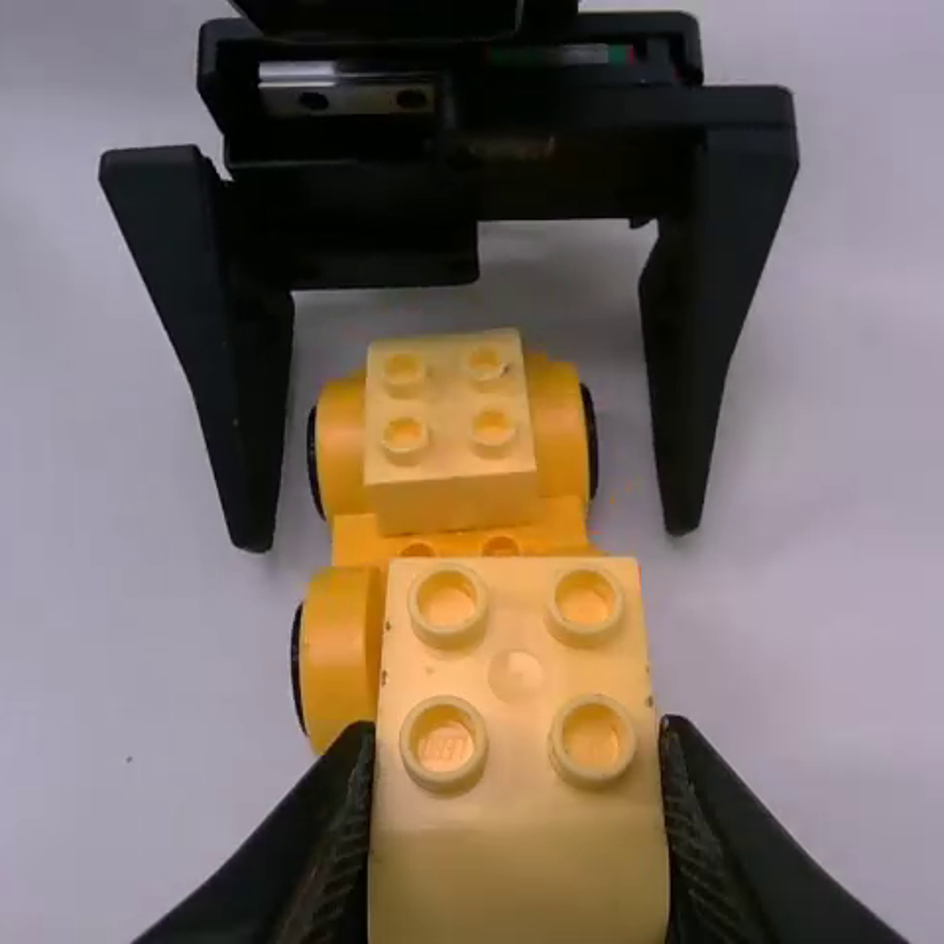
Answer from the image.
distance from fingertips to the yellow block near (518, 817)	0.011 m
